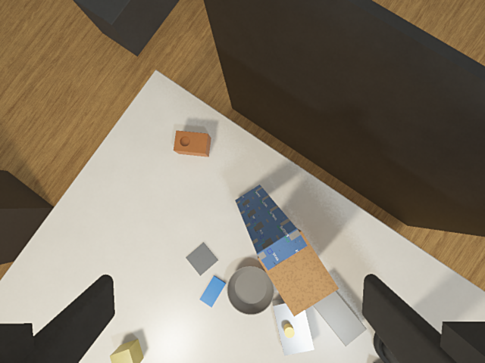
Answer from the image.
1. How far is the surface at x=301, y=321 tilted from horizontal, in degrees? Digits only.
0
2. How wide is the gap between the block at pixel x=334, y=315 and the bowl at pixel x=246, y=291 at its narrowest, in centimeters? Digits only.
7
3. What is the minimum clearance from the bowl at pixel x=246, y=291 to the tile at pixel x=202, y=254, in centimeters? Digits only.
5
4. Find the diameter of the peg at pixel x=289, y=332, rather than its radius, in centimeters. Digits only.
2
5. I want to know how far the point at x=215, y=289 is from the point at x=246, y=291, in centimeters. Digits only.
7
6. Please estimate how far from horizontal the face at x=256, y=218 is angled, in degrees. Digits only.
67
